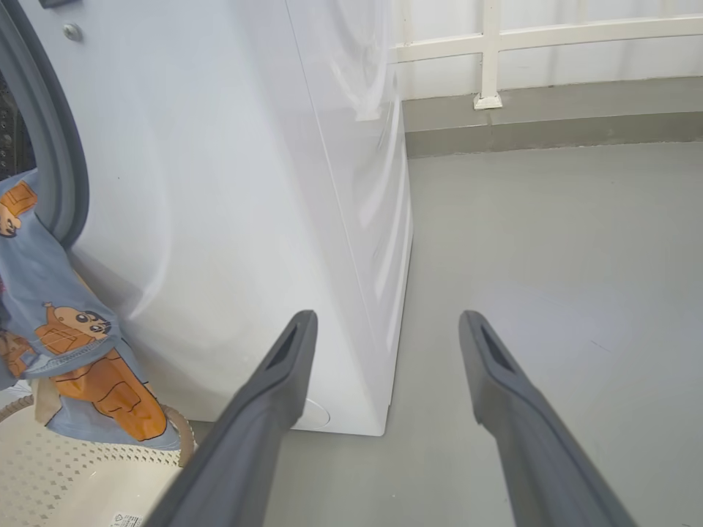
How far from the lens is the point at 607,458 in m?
0.350

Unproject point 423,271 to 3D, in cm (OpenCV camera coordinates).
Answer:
(12.9, 1.4, 62.0)

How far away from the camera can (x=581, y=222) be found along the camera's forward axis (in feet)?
2.054

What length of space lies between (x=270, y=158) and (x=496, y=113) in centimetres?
85.3

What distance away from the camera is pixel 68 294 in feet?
0.956

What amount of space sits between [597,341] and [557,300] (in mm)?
83

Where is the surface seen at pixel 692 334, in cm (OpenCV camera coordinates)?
(44.6, 9.4, 42.3)

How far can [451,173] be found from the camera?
84.6cm

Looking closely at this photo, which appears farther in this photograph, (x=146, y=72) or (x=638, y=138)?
(x=638, y=138)

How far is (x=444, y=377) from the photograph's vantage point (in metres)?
0.466

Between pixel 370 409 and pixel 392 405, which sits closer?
pixel 370 409

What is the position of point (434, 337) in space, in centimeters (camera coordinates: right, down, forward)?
(12.3, 10.9, 51.4)

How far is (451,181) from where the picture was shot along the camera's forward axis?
817 millimetres

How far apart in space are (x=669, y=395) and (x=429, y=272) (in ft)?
1.173

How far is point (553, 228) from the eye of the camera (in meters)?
0.631

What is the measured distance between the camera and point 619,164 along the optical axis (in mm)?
731

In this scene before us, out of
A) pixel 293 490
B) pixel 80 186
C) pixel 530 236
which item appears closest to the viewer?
pixel 80 186

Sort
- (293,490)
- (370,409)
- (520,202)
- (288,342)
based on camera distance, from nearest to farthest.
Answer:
1. (288,342)
2. (370,409)
3. (293,490)
4. (520,202)

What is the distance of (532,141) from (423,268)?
470 mm

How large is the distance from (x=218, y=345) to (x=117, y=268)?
0.339ft

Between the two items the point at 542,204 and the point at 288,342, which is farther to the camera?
the point at 542,204

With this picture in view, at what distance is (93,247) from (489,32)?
2.851 feet

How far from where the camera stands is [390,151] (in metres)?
0.460
